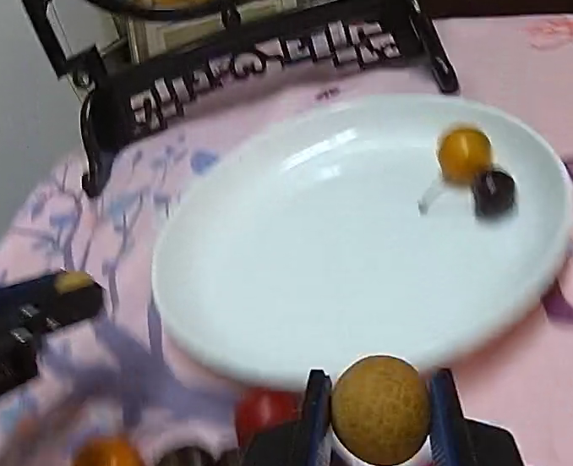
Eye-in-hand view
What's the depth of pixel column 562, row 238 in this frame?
22.9cm
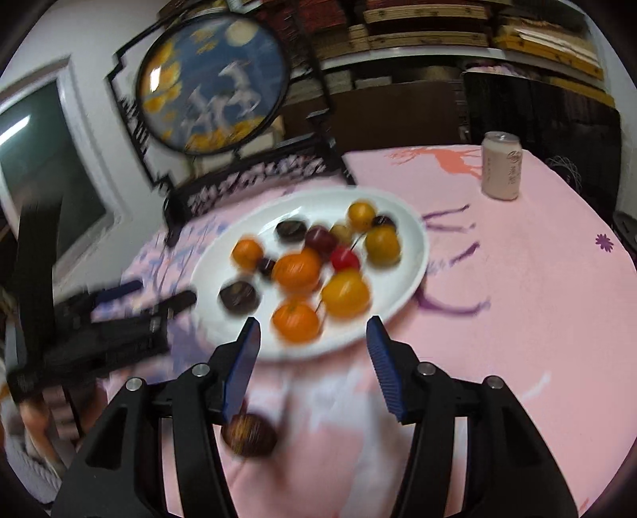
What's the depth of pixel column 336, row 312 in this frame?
18.6cm
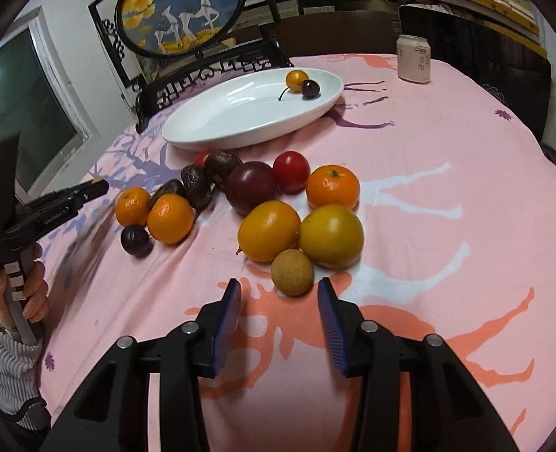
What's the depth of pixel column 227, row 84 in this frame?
34.9cm
